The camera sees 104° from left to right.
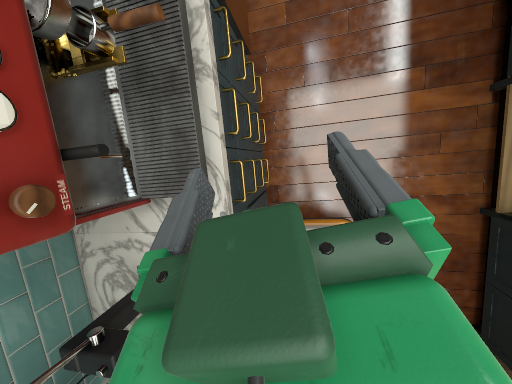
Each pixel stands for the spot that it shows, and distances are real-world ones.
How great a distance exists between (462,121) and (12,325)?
2.147 metres

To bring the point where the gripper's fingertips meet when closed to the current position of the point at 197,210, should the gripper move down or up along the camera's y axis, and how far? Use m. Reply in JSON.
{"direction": "down", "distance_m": 0.032}

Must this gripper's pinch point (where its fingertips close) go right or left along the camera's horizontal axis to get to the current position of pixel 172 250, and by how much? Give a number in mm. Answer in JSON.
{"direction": "left", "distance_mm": 48}

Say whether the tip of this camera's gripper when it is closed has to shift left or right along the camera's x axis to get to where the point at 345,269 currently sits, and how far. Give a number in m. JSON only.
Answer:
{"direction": "right", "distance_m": 0.019}

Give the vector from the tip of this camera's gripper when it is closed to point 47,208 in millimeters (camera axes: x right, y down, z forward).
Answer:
(-265, 40, 92)

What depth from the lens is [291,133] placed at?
4.530 ft

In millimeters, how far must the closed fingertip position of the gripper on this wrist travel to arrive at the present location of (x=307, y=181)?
1306

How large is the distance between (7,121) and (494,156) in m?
1.917

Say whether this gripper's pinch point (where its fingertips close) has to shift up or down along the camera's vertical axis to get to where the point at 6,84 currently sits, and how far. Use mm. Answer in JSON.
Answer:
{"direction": "up", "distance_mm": 109}

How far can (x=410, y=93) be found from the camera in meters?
1.198

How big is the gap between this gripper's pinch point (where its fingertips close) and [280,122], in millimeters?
1320

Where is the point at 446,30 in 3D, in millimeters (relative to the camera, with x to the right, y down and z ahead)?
(1056, -895, 1114)

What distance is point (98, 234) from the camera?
0.723 metres

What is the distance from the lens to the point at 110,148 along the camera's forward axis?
0.519 metres

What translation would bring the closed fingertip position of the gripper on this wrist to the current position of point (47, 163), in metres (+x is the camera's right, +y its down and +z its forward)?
(-0.293, -0.019, 0.119)

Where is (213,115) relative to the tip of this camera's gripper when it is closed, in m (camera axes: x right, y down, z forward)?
(-0.126, -0.193, 0.402)

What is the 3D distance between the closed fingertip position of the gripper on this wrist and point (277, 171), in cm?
130.3

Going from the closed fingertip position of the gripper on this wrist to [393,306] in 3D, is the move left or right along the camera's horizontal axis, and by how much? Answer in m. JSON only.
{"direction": "right", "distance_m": 0.026}

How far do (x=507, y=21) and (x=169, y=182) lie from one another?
1.848 metres

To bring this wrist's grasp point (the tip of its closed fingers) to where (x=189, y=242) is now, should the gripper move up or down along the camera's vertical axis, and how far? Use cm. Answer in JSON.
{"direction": "down", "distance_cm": 4.9}
